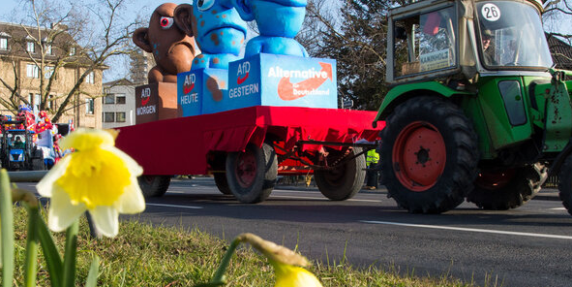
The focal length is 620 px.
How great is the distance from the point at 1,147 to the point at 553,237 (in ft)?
81.2

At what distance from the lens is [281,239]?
4.97 metres

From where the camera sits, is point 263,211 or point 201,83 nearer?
point 263,211

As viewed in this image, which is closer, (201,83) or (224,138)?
(224,138)

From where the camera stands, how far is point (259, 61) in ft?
29.0

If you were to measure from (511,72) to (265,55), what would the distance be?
3557mm

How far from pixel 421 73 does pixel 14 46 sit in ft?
104

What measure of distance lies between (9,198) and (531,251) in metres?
4.24

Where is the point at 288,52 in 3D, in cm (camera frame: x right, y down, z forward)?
(5, -148, 1003)

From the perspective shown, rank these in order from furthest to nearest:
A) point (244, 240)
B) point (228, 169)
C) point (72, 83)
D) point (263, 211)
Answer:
point (72, 83) > point (228, 169) > point (263, 211) > point (244, 240)

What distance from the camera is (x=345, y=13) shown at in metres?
24.9

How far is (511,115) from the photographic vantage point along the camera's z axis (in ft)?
21.7

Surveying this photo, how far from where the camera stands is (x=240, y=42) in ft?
39.5

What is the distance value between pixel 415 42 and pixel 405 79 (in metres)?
0.53

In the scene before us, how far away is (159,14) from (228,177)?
247 inches

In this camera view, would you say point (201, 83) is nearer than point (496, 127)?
No

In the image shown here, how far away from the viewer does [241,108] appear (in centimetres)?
902

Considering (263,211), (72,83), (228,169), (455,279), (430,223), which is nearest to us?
(455,279)

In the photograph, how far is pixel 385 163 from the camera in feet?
24.8

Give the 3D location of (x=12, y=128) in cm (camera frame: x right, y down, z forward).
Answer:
(-1129, -62, 2581)

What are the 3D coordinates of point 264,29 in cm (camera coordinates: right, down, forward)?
(-35, -187, 1010)

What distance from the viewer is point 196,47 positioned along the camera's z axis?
1456 centimetres

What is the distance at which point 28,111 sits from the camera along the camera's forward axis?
25165 mm
